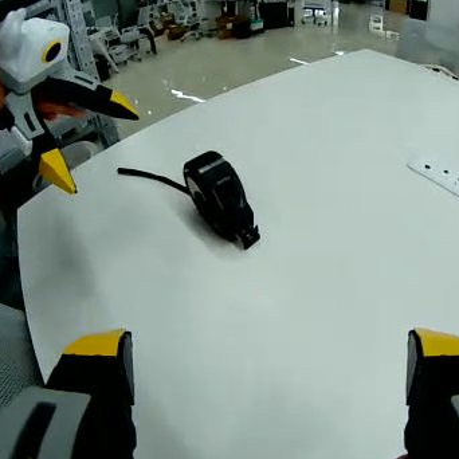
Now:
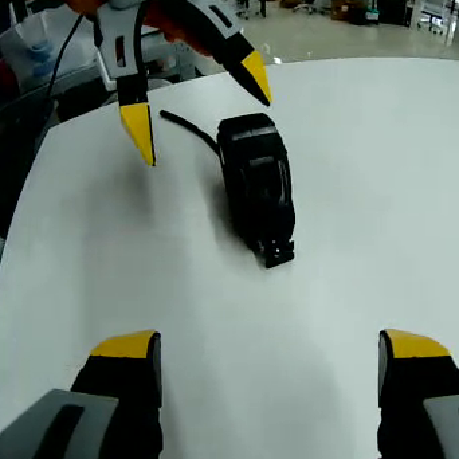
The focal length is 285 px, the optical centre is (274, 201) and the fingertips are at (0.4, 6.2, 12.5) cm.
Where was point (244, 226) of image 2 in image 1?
[222, 228]
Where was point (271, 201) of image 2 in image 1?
[235, 205]
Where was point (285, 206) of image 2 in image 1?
[243, 206]
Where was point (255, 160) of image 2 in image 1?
[220, 181]
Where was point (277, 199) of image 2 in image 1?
[238, 203]
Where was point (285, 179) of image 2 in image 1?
[239, 188]
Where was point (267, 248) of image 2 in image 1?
[242, 237]
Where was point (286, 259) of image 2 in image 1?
[255, 239]
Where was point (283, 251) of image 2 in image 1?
[252, 235]
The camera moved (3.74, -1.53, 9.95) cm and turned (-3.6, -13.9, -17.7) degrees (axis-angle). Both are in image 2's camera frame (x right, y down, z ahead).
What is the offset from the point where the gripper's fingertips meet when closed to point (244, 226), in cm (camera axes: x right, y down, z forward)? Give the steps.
Same point in image 1: (222, 228)
Lens distortion: small
Without the rotation = (222, 228) rotated by (3.6, 13.9, 17.7) degrees = (288, 204)
Shift in x = 288 − 244 = 44 px
Pixels from centre = 288 − 274 = 14 px
Depth = (focal length × move right − pixels from centre × move ahead) / shift = (285 × 3.74 − 14 × 9.95) / 44 = (1065.9 − 139.3) / 44 = 926.6 / 44 = 21.1 cm
Right of the camera = (x − centre x) × depth / focal length = (244 − 274) × 21.1 / 285 = -2.2 cm
Down from the camera = (y − centre y) × depth / focal length = (226 − 201) × 21.1 / 285 = 1.9 cm
From the fingertips = (right, down, depth) − fingertips = (-2.2, 1.9, 21.1) − (0.4, 6.2, 12.5) = (-2.6, -4.3, 8.6) cm
Between the fingers? no
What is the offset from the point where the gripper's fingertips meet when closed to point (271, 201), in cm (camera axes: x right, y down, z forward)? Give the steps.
Same point in image 1: (235, 205)
Lens distortion: small
Without the rotation = (235, 205) rotated by (3.6, 13.9, 17.7) degrees = (307, 186)
Shift in x = 307 − 271 = 36 px
Pixels from centre = 307 − 274 = 33 px
Depth = (focal length × move right − pixels from centre × move ahead) / shift = (285 × 3.74 − 33 × 9.95) / 36 = (1065.9 − 328.35) / 36 = 737.55 / 36 = 20.5 cm
Right of the camera = (x − centre x) × depth / focal length = (271 − 274) × 20.5 / 285 = -0.2 cm
Down from the camera = (y − centre y) × depth / focal length = (201 − 201) × 20.5 / 285 = 0.0 cm
From the fingertips = (right, down, depth) − fingertips = (-0.2, 0.0, 20.5) − (0.4, 6.2, 12.5) = (-0.6, -6.2, 8.0) cm
Between the fingers? no
